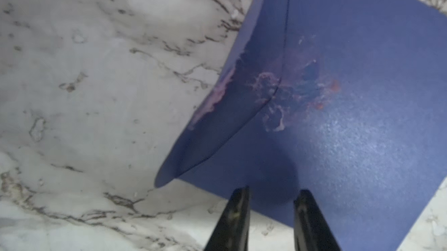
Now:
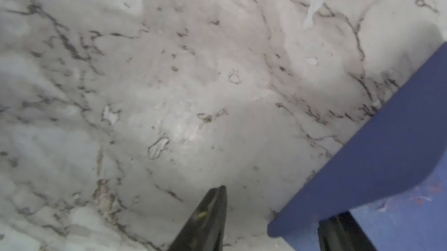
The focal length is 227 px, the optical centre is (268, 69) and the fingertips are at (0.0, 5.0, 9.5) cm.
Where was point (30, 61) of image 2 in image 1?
out of view
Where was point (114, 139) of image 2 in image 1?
out of view
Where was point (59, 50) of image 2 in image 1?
out of view
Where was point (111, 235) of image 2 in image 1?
[34, 219]
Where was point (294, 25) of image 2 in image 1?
out of view
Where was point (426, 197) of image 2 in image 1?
[327, 100]
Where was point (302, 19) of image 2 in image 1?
out of view
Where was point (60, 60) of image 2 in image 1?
out of view
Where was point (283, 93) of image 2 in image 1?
[133, 36]
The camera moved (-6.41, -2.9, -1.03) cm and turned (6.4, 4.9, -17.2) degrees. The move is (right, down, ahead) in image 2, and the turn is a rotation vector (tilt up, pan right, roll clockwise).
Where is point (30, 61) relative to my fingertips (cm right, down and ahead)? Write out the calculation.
Same point in image 1: out of view, so can't triangulate
Depth by eye ≈ 9.2 cm
Right of the camera = (x − centre x) × depth / focal length = (30 − 268) × 9.2 / 227 = -9.6 cm
Down from the camera = (y − centre y) × depth / focal length = (61 − 69) × 9.2 / 227 = -0.3 cm
Offset = (right, down, depth) − fingertips = (-9.6, -0.3, 9.2) − (0.0, 5.0, 9.5) = (-9.6, -5.3, -0.3) cm
Between the fingers? no
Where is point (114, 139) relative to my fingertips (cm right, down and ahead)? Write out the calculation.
Same point in image 1: out of view, so can't triangulate
Depth by eye ≈ 9.6 cm
Right of the camera ≈ -6.5 cm
Down from the camera ≈ 2.8 cm
Offset = (right, down, depth) − fingertips = (-6.5, 2.8, 9.6) − (0.0, 5.0, 9.5) = (-6.5, -2.2, 0.1) cm
Between the fingers? no
